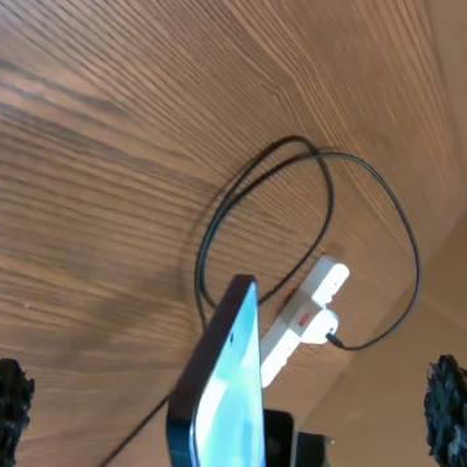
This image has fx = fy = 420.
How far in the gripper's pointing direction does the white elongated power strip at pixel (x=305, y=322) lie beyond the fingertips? about 13.7 inches
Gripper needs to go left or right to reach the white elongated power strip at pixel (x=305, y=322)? right
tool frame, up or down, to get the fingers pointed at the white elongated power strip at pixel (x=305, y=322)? down
